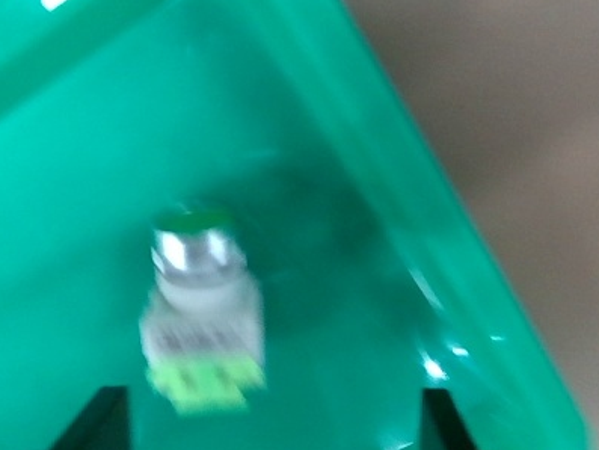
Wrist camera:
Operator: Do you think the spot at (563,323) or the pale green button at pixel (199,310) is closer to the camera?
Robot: Looks like the pale green button at pixel (199,310).
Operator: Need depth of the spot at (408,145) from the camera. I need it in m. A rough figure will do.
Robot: I'd say 0.17 m.
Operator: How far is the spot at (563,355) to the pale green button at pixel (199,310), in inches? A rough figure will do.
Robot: They're about 6 in apart.
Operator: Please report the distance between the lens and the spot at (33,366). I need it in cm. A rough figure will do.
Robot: Close to 23 cm.
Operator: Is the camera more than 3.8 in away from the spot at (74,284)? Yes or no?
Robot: Yes
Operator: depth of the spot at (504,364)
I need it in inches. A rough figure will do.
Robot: Roughly 8 in from the viewpoint.
